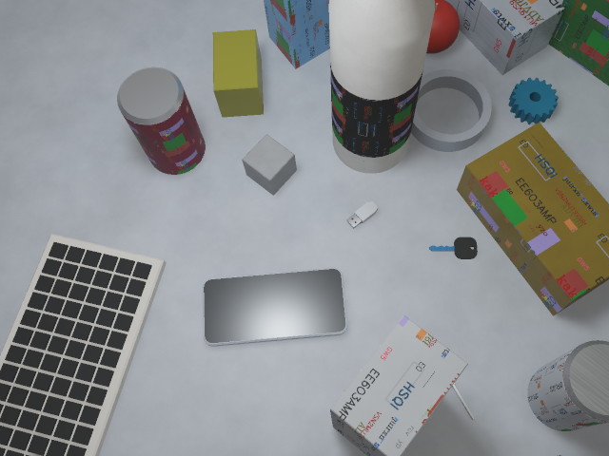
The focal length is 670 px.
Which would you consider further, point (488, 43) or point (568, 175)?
point (488, 43)

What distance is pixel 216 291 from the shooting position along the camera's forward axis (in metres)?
0.70

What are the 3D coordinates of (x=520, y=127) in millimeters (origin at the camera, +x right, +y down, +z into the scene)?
(249, -116, 764)

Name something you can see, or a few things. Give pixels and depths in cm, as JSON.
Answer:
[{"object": "box", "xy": [548, 218], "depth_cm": 65.7}, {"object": "keyboard", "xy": [66, 352], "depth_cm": 68.0}, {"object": "gear", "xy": [533, 101], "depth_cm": 77.6}]

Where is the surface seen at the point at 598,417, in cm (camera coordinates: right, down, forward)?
(23.8, 15.4, 53.3)

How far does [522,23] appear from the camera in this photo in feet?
2.39

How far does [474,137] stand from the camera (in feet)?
2.43

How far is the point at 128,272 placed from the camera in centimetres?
70.8

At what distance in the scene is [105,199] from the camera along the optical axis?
0.76 m

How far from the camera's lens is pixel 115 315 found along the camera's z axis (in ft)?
2.28

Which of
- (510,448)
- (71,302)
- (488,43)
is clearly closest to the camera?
(510,448)

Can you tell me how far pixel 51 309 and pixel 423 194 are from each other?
1.359 feet

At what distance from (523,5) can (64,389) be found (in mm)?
636

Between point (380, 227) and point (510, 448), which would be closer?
point (510, 448)

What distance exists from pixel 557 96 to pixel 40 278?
0.60 metres

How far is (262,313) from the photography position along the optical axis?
2.275 feet

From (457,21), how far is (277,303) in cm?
38.4

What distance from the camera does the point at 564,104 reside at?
0.77 metres
